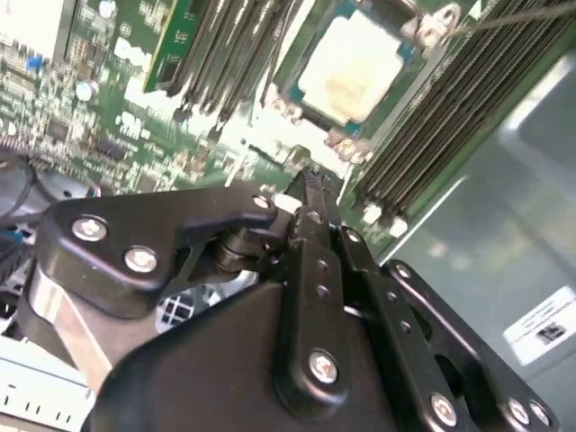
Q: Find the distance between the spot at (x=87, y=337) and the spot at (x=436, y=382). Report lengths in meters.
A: The 3D distance between the spot at (x=87, y=337) and the spot at (x=436, y=382) comes to 0.067m.
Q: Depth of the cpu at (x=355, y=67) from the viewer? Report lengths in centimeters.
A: Measured from the camera, the cpu at (x=355, y=67) is 18.1cm away.
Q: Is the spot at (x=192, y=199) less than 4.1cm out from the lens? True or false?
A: false
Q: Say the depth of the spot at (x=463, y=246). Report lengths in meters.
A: The spot at (x=463, y=246) lies at roughly 0.190m from the camera.
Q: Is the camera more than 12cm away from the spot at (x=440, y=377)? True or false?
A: false
